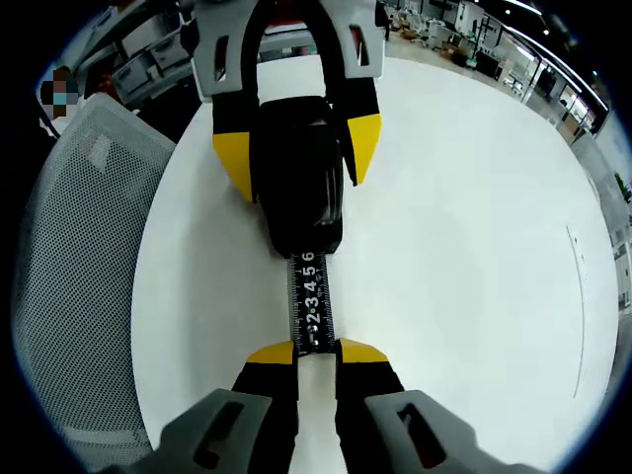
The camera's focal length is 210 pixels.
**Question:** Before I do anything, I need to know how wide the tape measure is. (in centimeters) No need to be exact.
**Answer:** 2cm, roughly.

